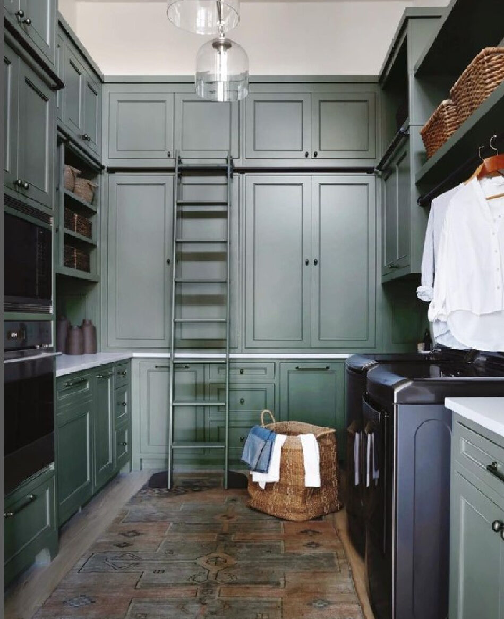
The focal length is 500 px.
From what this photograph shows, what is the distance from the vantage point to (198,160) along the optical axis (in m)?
3.62

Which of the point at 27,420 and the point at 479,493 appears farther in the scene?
the point at 27,420

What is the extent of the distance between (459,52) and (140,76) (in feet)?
7.17

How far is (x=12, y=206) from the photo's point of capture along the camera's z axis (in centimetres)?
200

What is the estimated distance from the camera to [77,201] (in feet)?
10.7

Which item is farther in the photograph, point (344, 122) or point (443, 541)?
point (344, 122)

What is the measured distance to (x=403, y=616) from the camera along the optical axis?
1.64 m

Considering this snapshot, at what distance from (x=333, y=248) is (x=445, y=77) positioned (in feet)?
4.19

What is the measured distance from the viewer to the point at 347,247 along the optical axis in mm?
3611

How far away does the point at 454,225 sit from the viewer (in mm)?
2004

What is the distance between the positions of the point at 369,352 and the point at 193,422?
1347mm

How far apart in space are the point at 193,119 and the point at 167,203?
63 centimetres

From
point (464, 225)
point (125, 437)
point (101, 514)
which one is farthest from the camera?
point (125, 437)

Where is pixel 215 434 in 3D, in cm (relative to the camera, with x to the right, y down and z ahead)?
(-26, 88, 355)

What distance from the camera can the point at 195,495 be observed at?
313 centimetres

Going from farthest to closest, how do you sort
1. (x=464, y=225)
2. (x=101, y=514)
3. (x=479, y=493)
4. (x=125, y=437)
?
(x=125, y=437)
(x=101, y=514)
(x=464, y=225)
(x=479, y=493)

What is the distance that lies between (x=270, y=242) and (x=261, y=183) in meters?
0.43

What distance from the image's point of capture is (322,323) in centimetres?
360

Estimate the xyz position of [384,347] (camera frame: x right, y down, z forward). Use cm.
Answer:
(95, 27, 360)

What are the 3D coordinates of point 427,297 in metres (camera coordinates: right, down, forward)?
(0.84, -0.06, 2.41)

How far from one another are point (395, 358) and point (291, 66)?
2.57 m

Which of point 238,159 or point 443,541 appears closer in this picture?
point 443,541

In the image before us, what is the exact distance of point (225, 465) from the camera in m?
3.28
